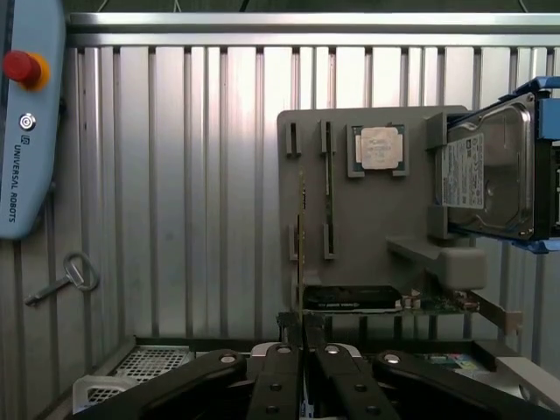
(1) Pulling a string tight with the key at pixel (x=73, y=275) as the anchor and the processor chip at pixel (x=381, y=142) as the far end, which way does it stretch in the image, left or right?
Solution: Right
(2) In a top-bottom mirrored copy of this photo, which side shows the red button at pixel (x=22, y=69), left or right?
Solution: Left
(3) Would it be false to say the red button at pixel (x=22, y=69) is to the left of the processor chip at pixel (x=381, y=142) from the camera's view?
Solution: No
(4) Poking the key at pixel (x=73, y=275) so it moves toward the image's vertical centre line: right or left side?
Solution: Left
